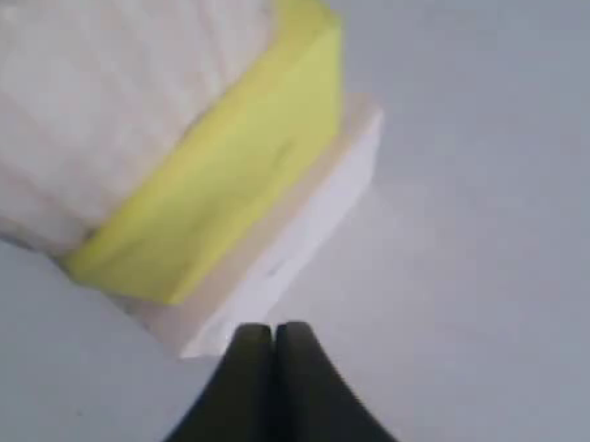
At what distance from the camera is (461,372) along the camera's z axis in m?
0.229

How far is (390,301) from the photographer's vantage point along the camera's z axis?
0.772 feet

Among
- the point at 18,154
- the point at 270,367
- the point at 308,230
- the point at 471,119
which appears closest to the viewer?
the point at 18,154

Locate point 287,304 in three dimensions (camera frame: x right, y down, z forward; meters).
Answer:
(-0.003, 0.031, 0.237)

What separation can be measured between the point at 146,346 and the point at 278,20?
166 millimetres

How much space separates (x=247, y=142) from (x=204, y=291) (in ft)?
0.182

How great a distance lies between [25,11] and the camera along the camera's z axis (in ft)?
0.194

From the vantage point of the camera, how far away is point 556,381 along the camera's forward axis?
0.226 metres

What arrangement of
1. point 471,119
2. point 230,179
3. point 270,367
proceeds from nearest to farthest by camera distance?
point 270,367
point 230,179
point 471,119

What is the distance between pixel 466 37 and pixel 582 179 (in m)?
0.068

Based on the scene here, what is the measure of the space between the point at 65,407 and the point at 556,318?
0.587 ft

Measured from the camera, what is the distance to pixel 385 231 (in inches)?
9.44

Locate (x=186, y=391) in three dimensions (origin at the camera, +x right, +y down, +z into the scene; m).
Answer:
(-0.040, 0.062, 0.237)

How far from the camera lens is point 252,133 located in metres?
0.114

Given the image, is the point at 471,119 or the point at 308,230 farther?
the point at 471,119

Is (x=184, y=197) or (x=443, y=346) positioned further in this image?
(x=443, y=346)

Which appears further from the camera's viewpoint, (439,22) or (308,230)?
(439,22)

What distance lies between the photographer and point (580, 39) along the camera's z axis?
24.6 centimetres

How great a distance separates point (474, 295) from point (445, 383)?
3.2 centimetres

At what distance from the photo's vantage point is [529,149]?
0.240 m

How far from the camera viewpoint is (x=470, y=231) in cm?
23.7

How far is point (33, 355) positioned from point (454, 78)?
192 millimetres

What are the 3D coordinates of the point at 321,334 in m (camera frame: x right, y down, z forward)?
(0.010, 0.041, 0.236)
